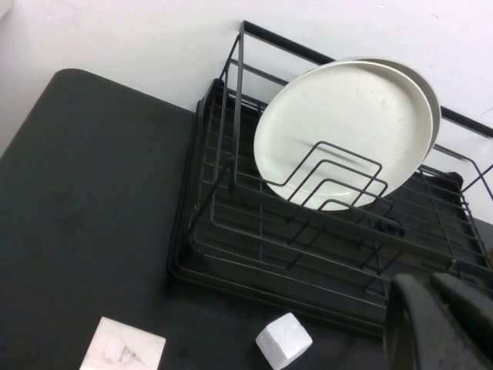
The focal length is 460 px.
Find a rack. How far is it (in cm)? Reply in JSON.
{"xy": [313, 270], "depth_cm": 52.1}
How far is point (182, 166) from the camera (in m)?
0.59
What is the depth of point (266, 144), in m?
0.56
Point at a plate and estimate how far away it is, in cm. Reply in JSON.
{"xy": [350, 123], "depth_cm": 53.2}
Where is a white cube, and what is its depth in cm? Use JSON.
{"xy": [285, 339], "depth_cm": 42.8}
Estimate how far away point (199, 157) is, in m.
0.57
